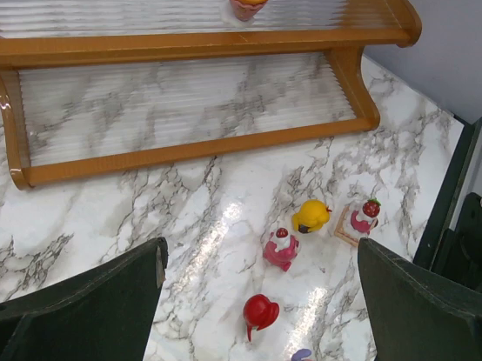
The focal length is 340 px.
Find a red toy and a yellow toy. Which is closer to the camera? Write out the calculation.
Red toy: at (260, 312), depth: about 35.5 cm
Yellow toy: at (312, 216), depth: about 41.6 cm
Comparison: 35.5 < 41.6
Closer to the camera: red toy
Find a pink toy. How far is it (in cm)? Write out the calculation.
Pixel: (282, 247)
Opposite edges: (269, 241), (296, 256)
Span in pixels = sqrt((296 - 269)^2 + (256 - 241)^2) = 31 px
Actual span: about 3.5 cm
Distance from the camera = focal length * actual span / span in pixels = 340 * 3.5 / 31 = 38.4 cm
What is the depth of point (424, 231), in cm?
51.8
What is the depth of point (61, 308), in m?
0.078
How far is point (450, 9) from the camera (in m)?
0.559
